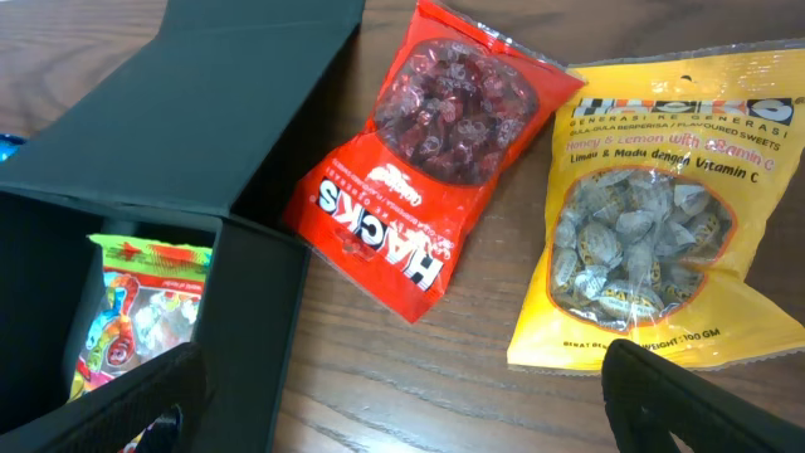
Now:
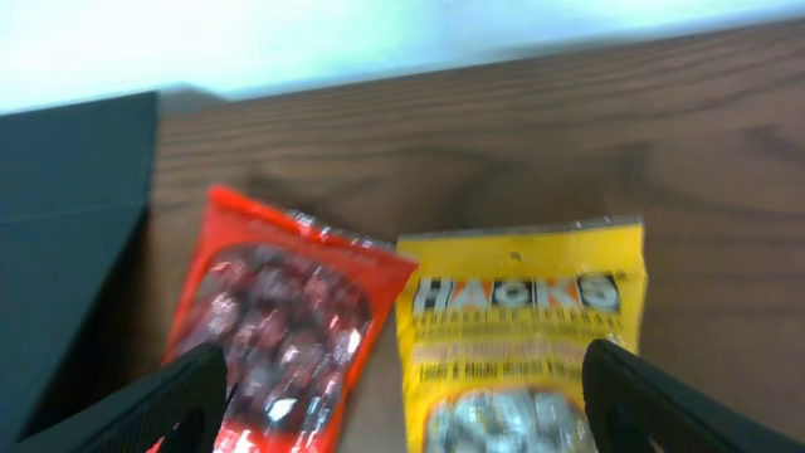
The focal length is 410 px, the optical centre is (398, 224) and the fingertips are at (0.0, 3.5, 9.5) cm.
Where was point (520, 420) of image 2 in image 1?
[656, 202]
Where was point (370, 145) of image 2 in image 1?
out of view
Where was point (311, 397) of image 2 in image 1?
[474, 163]
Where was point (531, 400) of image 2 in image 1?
[672, 186]
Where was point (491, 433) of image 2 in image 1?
[624, 212]
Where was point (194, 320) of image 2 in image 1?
[392, 93]
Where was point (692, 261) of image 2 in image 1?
out of view
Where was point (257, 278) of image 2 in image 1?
[445, 71]
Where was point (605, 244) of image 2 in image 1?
[794, 66]
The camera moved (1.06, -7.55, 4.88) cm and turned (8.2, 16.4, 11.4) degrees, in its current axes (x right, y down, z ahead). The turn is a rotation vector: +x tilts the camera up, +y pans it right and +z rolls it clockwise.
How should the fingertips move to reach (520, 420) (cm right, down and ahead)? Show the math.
In image 1: (656, 202)
Lens distortion: small
Without the rotation = (656, 202) rotated by (-8.2, -16.4, -11.4) degrees = (511, 226)
Shift in y = 226 − 420 = -194 px
Pixels from centre = 226 − 224 = 2 px
Depth = (focal length × move down − pixels from centre × move ahead) / shift = (410 × (-7.55) − 2 × 4.88) / (-194) = (-3095.5 − 9.76) / (-194) = -3105.26 / (-194) = 16.0 cm
Right of the camera = (x − centre x) × depth / focal length = (520 − 398) × 16.0 / 410 = 4.8 cm
Down from the camera = (y − centre y) × depth / focal length = (420 − 224) × 16.0 / 410 = 7.6 cm
From the fingertips = (right, down, depth) − fingertips = (4.8, 7.6, 16.0) − (0.0, 3.5, 9.5) = (4.8, 4.1, 6.5) cm
Would the fingertips close on that exact spot? no
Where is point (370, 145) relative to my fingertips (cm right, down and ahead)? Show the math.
In image 1: out of view, so can't triangulate
Depth by eye ≈ 23.5 cm
Right of the camera = (x − centre x) × depth / focal length = (370 − 398) × 23.5 / 410 = -1.6 cm
Down from the camera = (y − centre y) × depth / focal length = (145 − 224) × 23.5 / 410 = -4.5 cm
From the fingertips = (right, down, depth) − fingertips = (-1.6, -4.5, 23.5) − (0.0, 3.5, 9.5) = (-1.6, -8.0, 14.0) cm
Would the fingertips close on that exact spot? no
